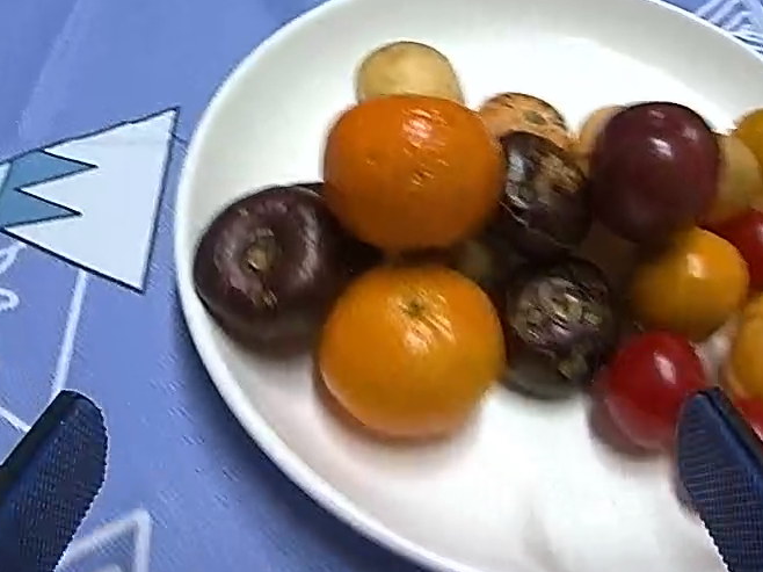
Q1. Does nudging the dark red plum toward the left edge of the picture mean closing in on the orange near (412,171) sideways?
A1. Yes

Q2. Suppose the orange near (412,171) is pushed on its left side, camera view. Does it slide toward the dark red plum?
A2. Yes

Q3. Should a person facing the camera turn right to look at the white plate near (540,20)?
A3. No

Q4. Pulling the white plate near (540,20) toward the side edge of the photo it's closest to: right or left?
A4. Right

